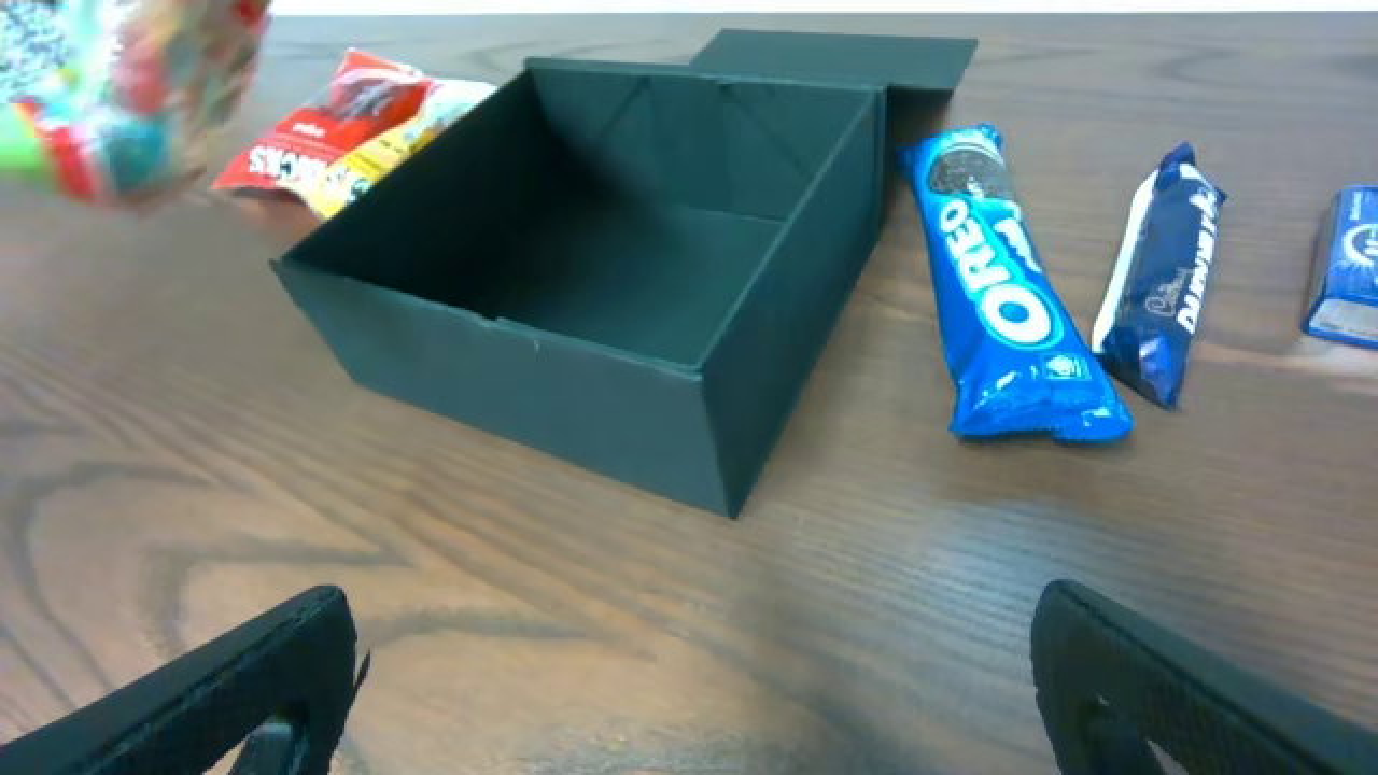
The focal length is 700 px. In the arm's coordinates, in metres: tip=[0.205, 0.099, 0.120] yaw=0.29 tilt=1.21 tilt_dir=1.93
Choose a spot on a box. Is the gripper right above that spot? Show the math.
Box: pixel (1342, 298)
Going straight down, the gripper lands: below the image
Error right in the image ≈ 0.230 m
Error up in the image ≈ 0.164 m
Image right, in the arm's axes = (cos(yaw), sin(yaw)) = (cos(0.29), sin(0.29)) = (0.958, 0.286)
Image up, in the arm's axes = (-sin(yaw), cos(yaw)) = (-0.286, 0.958)
Move = error right * image right + error up * image up = 0.230 * (0.958, 0.286) + 0.164 * (-0.286, 0.958) = (0.173, 0.223) m
Target = tip + move = (0.205, 0.099) + (0.173, 0.223) = (0.378, 0.322) m
Length of the move = sqrt(0.173^2 + 0.223^2) = 0.282 m
Lined up (within 0.02 m)? 0.282 >= 0.02, so no
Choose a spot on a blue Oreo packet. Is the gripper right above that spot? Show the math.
Blue Oreo packet: pixel (1036, 388)
Going straight down, the gripper lands: below the image
Error right in the image ≈ 0.105 m
Error up in the image ≈ 0.126 m
Image right, in the arm's axes = (cos(yaw), sin(yaw)) = (cos(0.29), sin(0.29)) = (0.958, 0.286)
Image up, in the arm's axes = (-sin(yaw), cos(yaw)) = (-0.286, 0.958)
Move = error right * image right + error up * image up = 0.105 * (0.958, 0.286) + 0.126 * (-0.286, 0.958) = (0.065, 0.151) m
Target = tip + move = (0.205, 0.099) + (0.065, 0.151) = (0.270, 0.250) m
Length of the move = sqrt(0.065^2 + 0.151^2) = 0.164 m
Lined up (within 0.02 m)? 0.164 >= 0.02, so no
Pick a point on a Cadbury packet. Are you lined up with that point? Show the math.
Cadbury packet: pixel (1155, 293)
Going straight down, the gripper lands: below the image
Error right in the image ≈ 0.165 m
Error up in the image ≈ 0.171 m
Image right, in the arm's axes = (cos(yaw), sin(yaw)) = (cos(0.29), sin(0.29)) = (0.958, 0.286)
Image up, in the arm's axes = (-sin(yaw), cos(yaw)) = (-0.286, 0.958)
Move = error right * image right + error up * image up = 0.165 * (0.958, 0.286) + 0.171 * (-0.286, 0.958) = (0.109, 0.211) m
Target = tip + move = (0.205, 0.099) + (0.109, 0.211) = (0.314, 0.310) m
Length of the move = sqrt(0.109^2 + 0.211^2) = 0.237 m
Lined up (within 0.02 m)? 0.237 >= 0.02, so no
